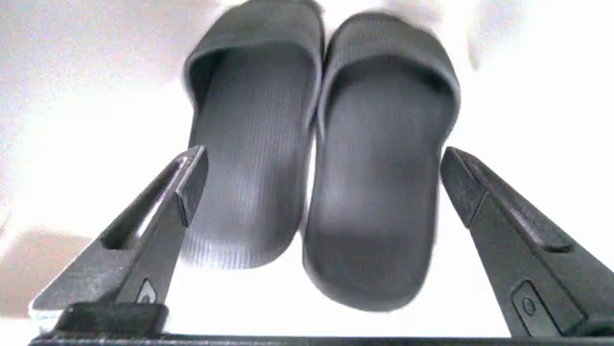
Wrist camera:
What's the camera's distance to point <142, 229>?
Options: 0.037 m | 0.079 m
0.079 m
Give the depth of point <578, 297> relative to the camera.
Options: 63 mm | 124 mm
63 mm
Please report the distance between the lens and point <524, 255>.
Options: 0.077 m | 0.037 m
0.077 m
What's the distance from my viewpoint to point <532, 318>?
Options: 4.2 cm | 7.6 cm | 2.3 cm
7.6 cm
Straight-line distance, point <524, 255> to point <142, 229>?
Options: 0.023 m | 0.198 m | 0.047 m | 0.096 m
0.096 m
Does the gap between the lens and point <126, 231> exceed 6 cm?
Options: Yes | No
Yes
